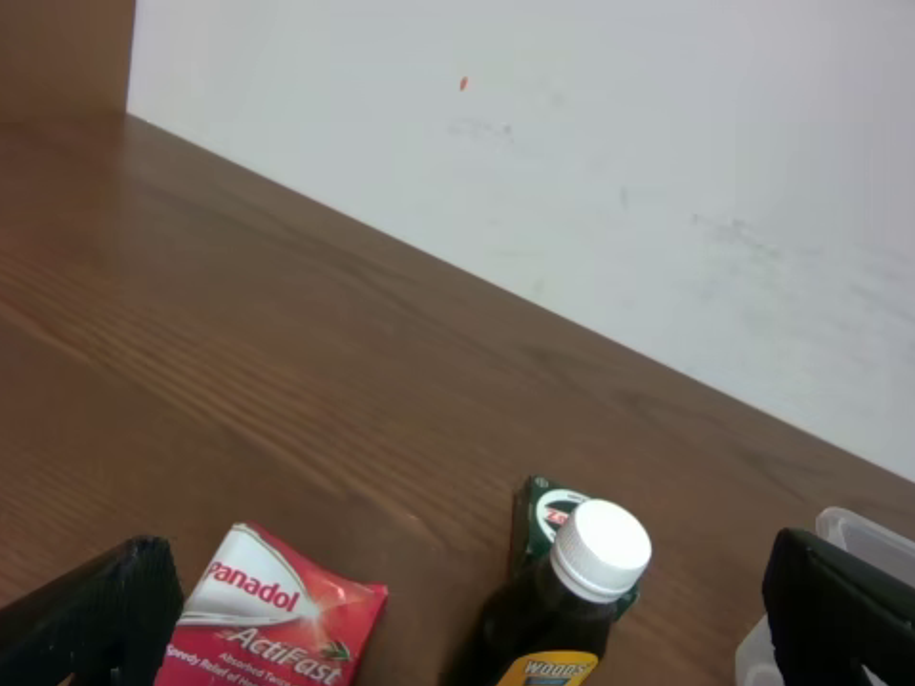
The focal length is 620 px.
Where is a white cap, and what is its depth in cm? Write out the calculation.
Location: (602, 547)
Opposite edges: (571, 591), (629, 513)
Apparent span = √((629 - 571)² + (591 - 513)²) = 97 px
Actual span ≈ 3.4 cm
Depth = focal length × actual span / apparent span = 620 × 3.4 / 97 = 21.7 cm
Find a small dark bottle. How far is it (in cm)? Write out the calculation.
Location: (535, 646)
Opposite edges: (506, 582), (607, 642)
Apparent span = √((607 - 506)² + (642 - 582)²) = 117 px
Actual span ≈ 4.0 cm
Depth = focal length × actual span / apparent span = 620 × 4.0 / 117 = 21.2 cm
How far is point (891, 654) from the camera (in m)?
0.069
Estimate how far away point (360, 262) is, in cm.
56.9
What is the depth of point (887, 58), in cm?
46.5
